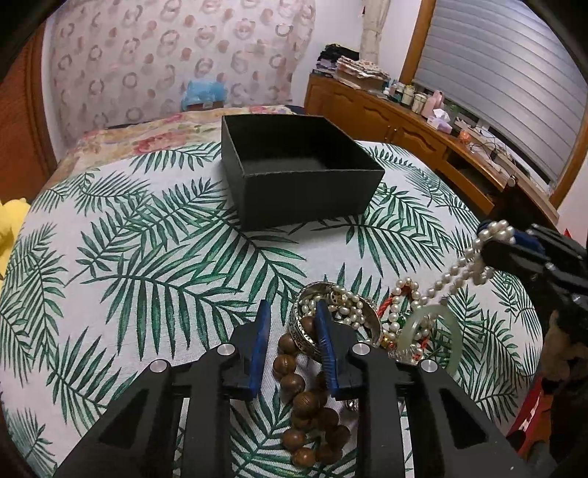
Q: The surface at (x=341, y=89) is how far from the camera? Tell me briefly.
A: The distance from the camera to the surface at (x=341, y=89) is 144.6 centimetres.
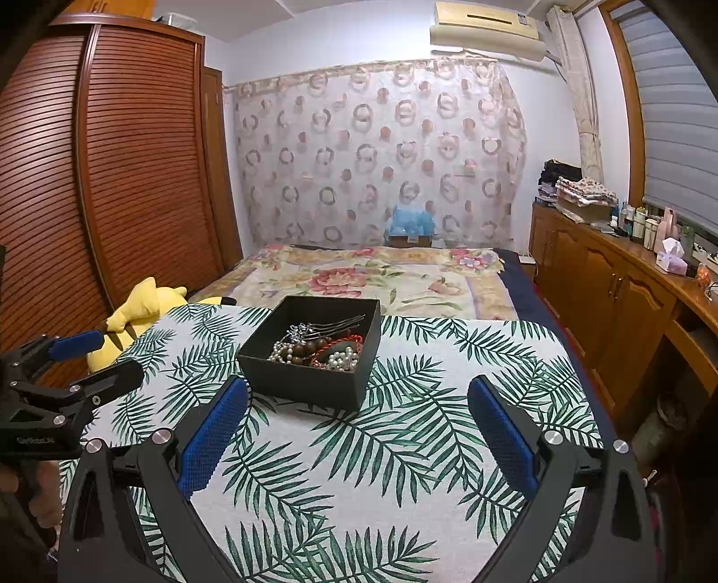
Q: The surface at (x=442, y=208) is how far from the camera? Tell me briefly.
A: The distance from the camera to the surface at (x=442, y=208) is 194.2 centimetres.
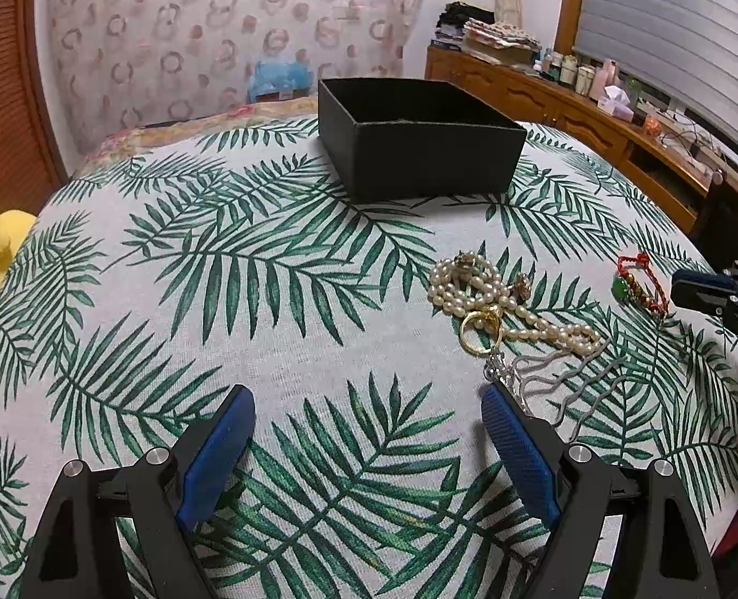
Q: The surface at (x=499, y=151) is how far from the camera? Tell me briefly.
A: The distance from the camera to the surface at (x=499, y=151) is 20.1 centimetres.
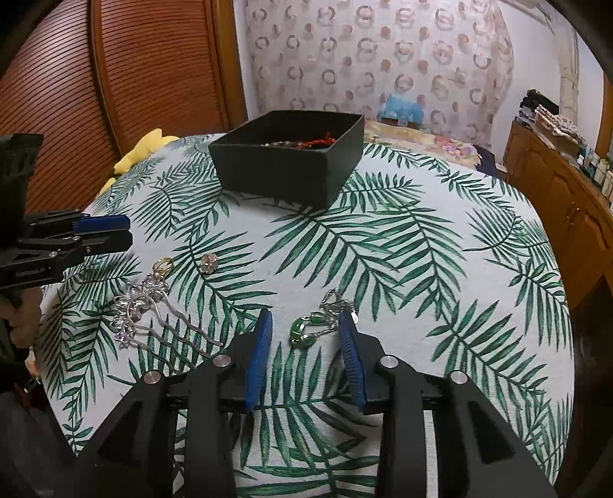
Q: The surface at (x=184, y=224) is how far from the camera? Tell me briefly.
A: The distance from the camera to the surface at (x=184, y=224) is 21.3 centimetres.
